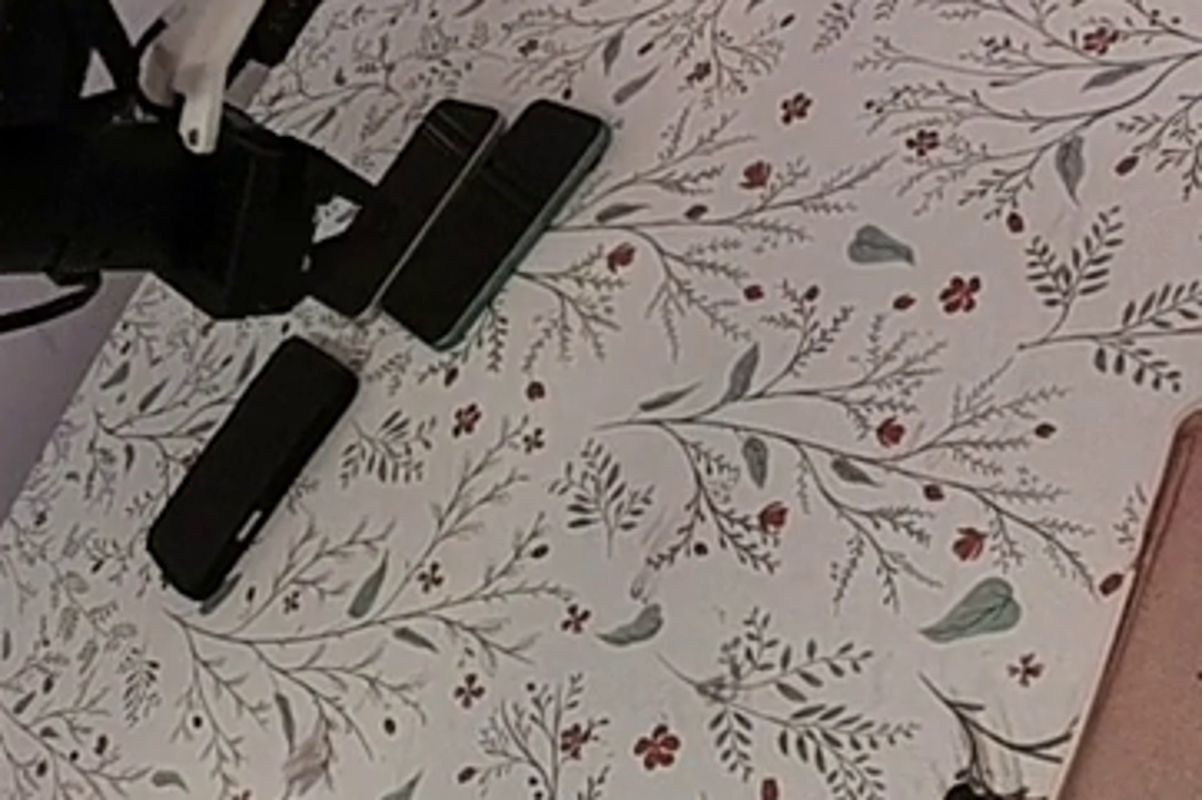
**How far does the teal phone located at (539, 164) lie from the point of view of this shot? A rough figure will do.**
59 centimetres

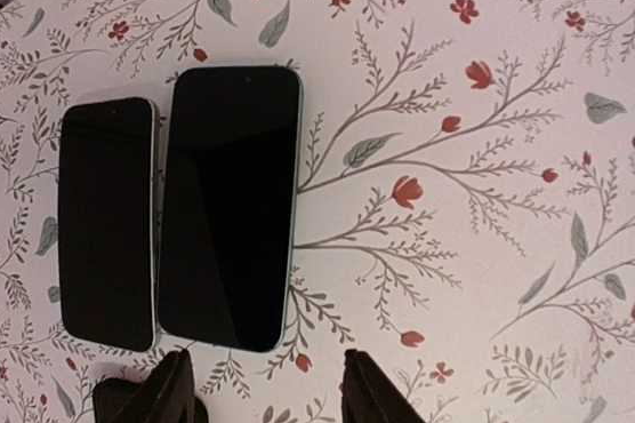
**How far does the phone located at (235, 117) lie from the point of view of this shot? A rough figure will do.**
20 centimetres

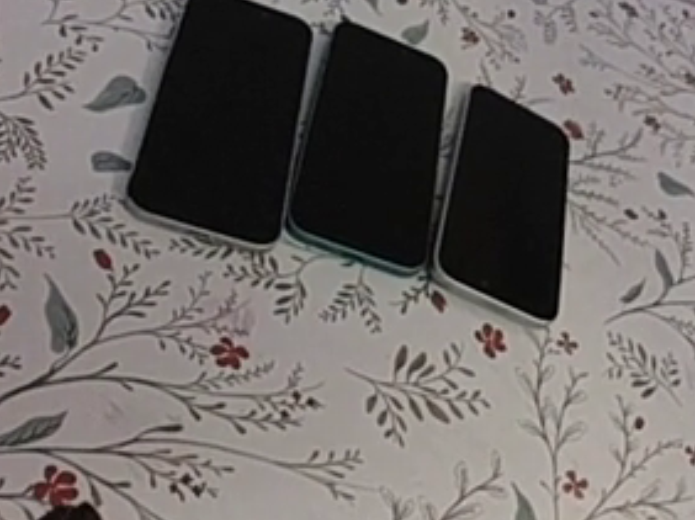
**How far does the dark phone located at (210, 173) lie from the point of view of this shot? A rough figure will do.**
36 centimetres

